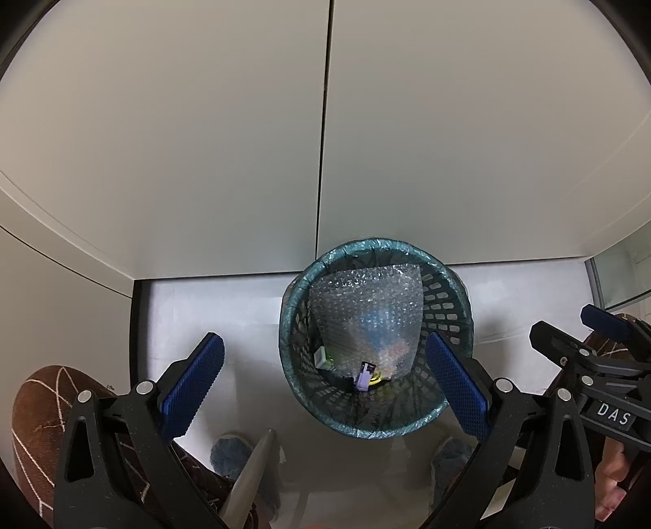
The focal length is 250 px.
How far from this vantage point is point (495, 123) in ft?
0.493

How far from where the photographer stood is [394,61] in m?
0.114

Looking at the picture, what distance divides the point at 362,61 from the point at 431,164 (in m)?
0.128

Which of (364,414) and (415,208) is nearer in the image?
(415,208)

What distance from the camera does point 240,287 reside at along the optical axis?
0.603 m

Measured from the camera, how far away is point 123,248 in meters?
0.327

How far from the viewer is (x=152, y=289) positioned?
0.597m

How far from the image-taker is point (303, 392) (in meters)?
0.292

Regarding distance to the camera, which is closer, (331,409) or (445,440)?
(331,409)

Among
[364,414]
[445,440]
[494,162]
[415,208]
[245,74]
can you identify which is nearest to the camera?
[245,74]

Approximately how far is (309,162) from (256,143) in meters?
0.052

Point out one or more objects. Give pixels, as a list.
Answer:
- dark mesh waste basket (448, 309)

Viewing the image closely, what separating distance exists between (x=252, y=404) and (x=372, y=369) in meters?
0.331

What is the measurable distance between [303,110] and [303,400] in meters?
0.311

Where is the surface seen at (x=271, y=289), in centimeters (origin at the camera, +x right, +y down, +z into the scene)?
(-12.5, 5.1, 60.1)

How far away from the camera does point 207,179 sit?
0.216 meters

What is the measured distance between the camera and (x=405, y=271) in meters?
0.341

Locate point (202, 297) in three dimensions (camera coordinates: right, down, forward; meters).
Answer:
(-0.312, 0.076, 0.594)
